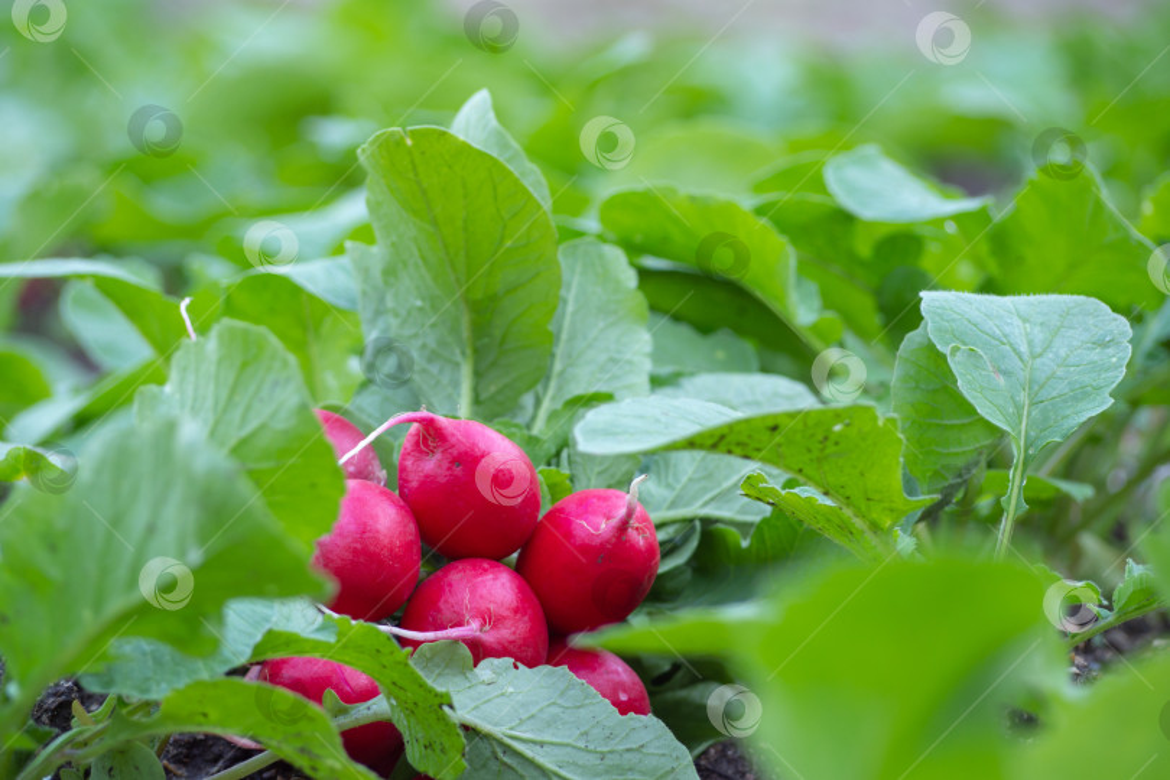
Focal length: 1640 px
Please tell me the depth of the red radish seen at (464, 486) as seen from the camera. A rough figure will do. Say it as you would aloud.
thirty-one centimetres

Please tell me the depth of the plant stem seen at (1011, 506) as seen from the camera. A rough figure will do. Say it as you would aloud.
thirty-two centimetres

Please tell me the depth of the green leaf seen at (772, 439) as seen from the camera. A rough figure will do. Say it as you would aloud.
twenty-nine centimetres

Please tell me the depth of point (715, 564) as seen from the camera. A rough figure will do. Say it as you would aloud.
thirty-six centimetres

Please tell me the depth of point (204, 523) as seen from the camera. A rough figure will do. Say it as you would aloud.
twenty-five centimetres

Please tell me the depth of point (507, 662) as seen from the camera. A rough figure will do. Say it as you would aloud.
thirty centimetres

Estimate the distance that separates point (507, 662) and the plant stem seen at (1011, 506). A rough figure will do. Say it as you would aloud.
ten centimetres

